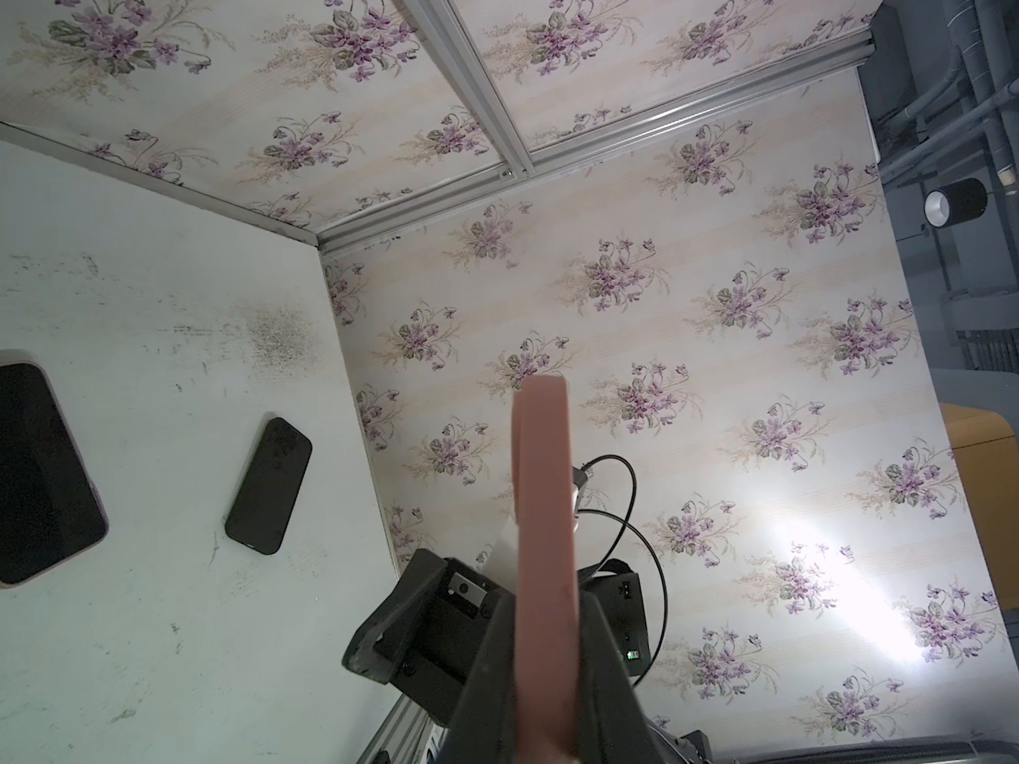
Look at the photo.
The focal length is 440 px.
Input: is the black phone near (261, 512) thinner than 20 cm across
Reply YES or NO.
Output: YES.
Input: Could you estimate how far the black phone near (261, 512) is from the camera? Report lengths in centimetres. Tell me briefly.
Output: The z-distance from the camera to the black phone near (261, 512) is 53.2 cm.
